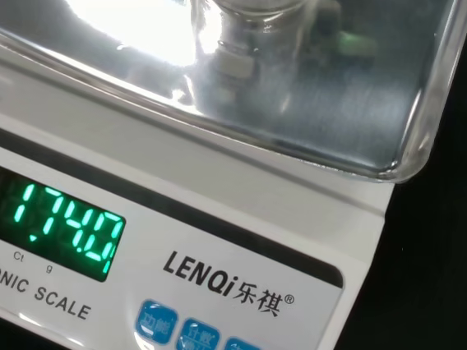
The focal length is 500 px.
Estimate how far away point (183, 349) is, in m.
0.178
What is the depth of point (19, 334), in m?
0.212
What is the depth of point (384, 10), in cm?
17.7
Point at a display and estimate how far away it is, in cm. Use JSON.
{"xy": [69, 227], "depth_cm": 18.1}
